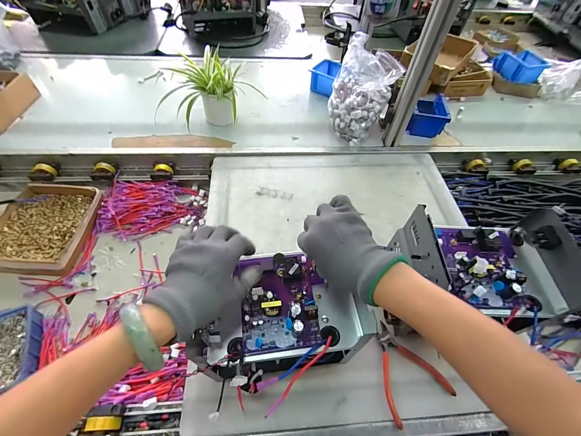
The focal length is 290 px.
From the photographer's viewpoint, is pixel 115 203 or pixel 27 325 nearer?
pixel 27 325

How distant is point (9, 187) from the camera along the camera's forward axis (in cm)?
76.3

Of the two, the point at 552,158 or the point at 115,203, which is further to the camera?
the point at 552,158

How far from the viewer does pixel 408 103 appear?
0.702m

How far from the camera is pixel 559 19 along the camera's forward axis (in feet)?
4.699

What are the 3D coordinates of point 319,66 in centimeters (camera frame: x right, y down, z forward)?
(9.6, -50.4, 95.7)

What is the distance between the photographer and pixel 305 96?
3.138 ft

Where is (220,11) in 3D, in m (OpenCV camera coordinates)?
(-0.269, -0.796, 1.108)

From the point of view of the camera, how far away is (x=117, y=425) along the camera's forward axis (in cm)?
44.8

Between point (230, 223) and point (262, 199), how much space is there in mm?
97

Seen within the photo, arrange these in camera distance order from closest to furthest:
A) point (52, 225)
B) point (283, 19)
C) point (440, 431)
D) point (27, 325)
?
point (440, 431)
point (27, 325)
point (52, 225)
point (283, 19)

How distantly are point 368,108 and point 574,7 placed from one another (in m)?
1.526

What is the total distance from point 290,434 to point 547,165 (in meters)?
0.990

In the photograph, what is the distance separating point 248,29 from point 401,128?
82.3 centimetres

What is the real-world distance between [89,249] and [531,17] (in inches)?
86.53

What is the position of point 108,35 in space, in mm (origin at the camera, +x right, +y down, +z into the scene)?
(-718, -721, 1134)

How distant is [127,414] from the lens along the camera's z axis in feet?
1.512

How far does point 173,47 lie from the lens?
114.2cm

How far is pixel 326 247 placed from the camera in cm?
33.0

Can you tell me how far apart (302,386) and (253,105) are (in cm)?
75.5

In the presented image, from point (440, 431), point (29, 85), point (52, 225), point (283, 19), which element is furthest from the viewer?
point (283, 19)

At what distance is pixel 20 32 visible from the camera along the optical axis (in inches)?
44.46

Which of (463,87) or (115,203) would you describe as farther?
(463,87)
